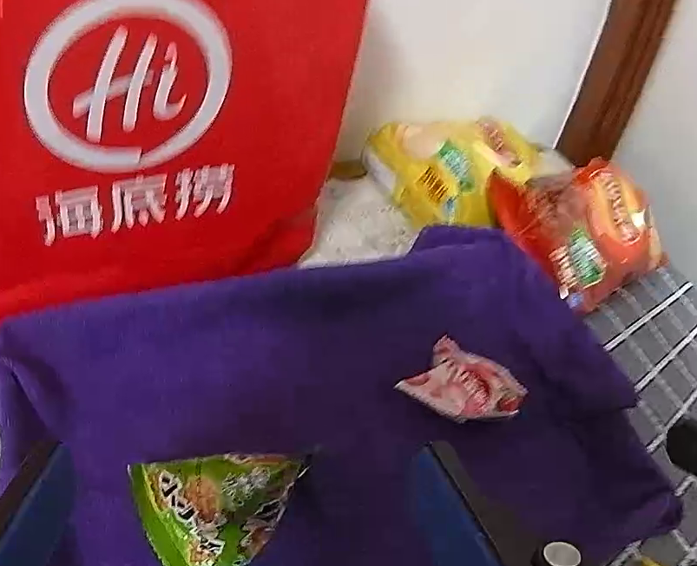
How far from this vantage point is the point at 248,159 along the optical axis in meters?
0.25

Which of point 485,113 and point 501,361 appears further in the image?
point 485,113

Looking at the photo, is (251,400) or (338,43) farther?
(251,400)

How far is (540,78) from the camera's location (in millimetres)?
555

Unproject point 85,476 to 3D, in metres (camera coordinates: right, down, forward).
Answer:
(-0.124, 0.094, 0.221)

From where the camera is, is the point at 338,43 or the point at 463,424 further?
the point at 463,424

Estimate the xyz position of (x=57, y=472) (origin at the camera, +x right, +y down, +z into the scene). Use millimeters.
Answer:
(-56, 38, 88)

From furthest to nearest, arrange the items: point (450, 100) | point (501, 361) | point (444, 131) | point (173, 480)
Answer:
1. point (450, 100)
2. point (444, 131)
3. point (501, 361)
4. point (173, 480)

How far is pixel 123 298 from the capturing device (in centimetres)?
26.0

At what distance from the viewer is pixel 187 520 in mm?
196

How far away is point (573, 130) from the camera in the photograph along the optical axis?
2.124 ft

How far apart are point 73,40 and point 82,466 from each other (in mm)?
194

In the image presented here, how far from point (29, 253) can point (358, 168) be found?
29.8cm

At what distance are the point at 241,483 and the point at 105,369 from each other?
4.19 inches

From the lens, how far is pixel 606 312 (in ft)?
1.32

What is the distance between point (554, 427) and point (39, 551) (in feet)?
0.99

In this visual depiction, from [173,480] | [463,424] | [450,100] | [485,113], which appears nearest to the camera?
[173,480]

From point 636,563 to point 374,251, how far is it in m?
0.28

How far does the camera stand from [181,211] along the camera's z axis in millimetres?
254

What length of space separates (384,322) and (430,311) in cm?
3.5

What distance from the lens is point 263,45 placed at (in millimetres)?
207

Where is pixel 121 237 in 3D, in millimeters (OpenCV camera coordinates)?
(-111, -23, 246)

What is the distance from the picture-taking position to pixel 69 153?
19.5 centimetres
